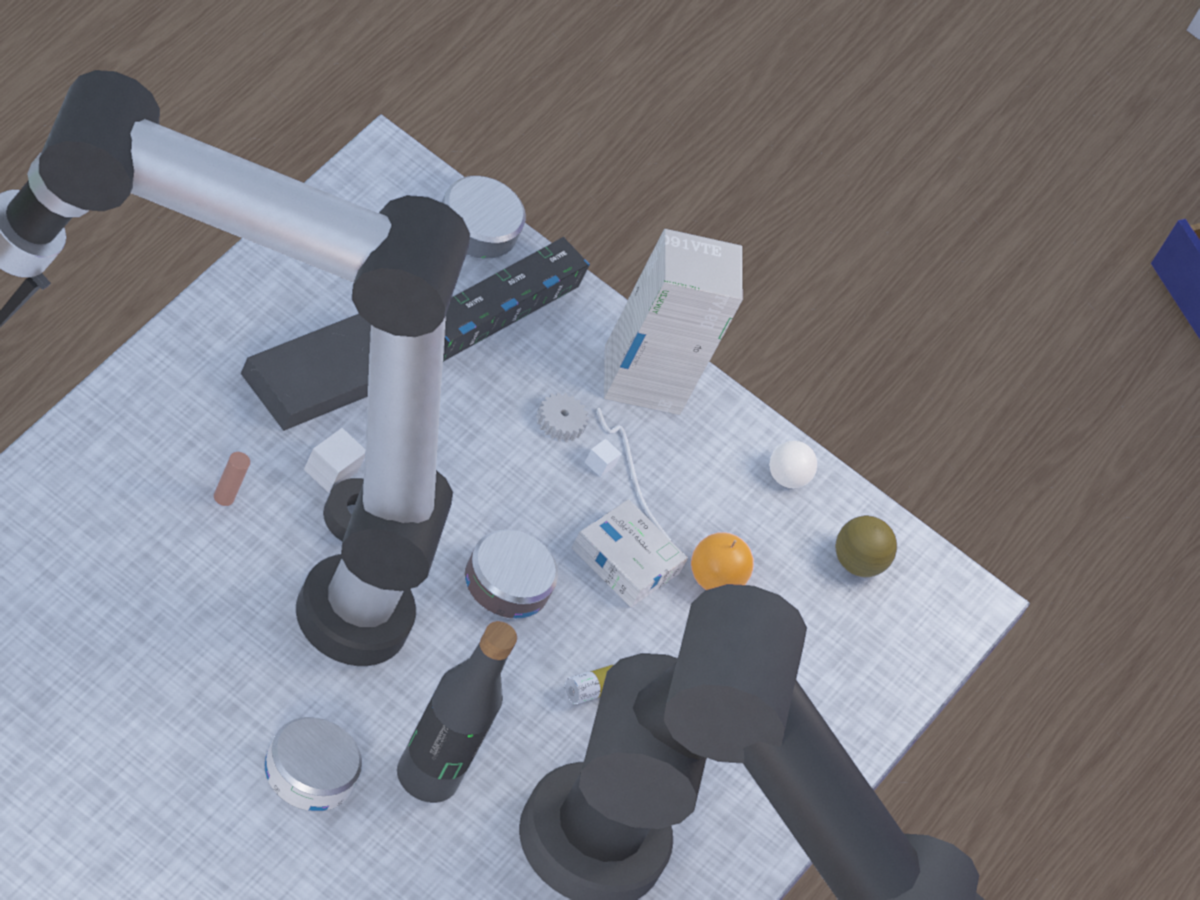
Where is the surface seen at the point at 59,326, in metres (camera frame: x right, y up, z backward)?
(-0.616, 0.141, -5.745)

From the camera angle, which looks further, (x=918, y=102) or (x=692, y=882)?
(x=918, y=102)

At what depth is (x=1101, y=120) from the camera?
6.48 m

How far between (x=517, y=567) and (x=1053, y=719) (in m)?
1.25

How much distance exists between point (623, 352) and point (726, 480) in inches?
6.45

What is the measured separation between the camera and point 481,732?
4.55 m

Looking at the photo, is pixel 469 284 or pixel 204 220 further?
pixel 469 284

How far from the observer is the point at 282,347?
4.86 m

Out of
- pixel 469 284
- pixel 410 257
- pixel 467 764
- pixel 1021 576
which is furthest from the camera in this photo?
pixel 1021 576

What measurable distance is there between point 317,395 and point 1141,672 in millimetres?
1466

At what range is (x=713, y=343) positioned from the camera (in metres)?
4.92

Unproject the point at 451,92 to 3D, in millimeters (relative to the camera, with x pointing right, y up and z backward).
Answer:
(-181, 436, -6155)

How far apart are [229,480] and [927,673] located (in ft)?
2.34

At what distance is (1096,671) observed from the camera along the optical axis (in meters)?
5.92

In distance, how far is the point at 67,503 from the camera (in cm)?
470.2

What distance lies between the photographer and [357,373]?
4.87 meters

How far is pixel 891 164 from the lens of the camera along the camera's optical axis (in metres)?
6.32
